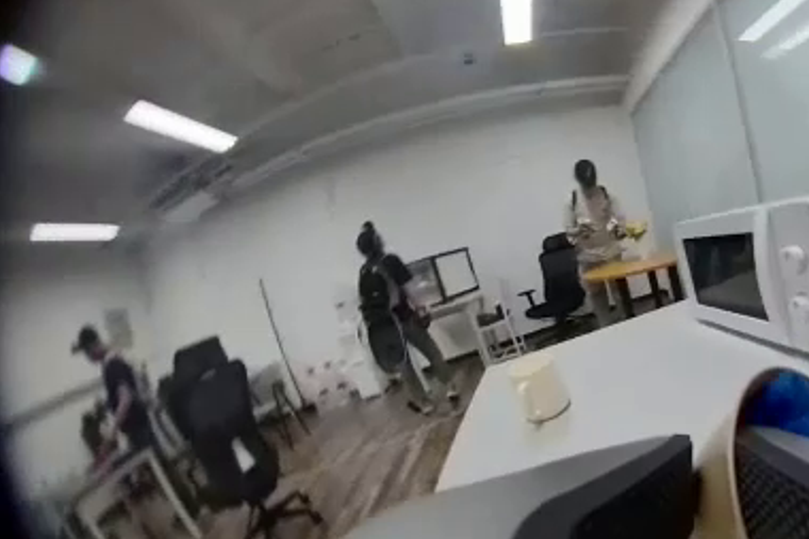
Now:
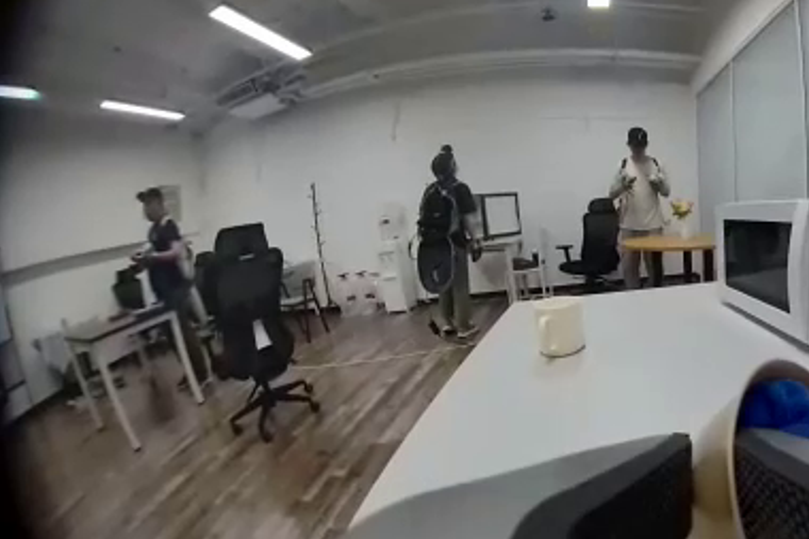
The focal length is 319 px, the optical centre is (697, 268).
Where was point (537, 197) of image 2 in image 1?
[488, 247]
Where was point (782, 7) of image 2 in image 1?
[699, 14]
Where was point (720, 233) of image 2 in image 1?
[681, 250]
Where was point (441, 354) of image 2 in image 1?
[427, 433]
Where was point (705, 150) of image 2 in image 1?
[649, 167]
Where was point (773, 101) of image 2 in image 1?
[707, 107]
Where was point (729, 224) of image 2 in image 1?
[688, 242]
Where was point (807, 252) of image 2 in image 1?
[774, 259]
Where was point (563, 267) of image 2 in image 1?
[529, 313]
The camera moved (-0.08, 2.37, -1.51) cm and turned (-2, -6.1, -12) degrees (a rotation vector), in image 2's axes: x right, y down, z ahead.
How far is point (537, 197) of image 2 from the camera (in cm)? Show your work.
In image 1: (488, 247)
Lens distortion: too large to triangulate
Estimated depth ≈ 338.1 cm
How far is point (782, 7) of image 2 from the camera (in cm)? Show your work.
In image 1: (699, 14)
Lens distortion: too large to triangulate
Estimated depth ≈ 184.0 cm
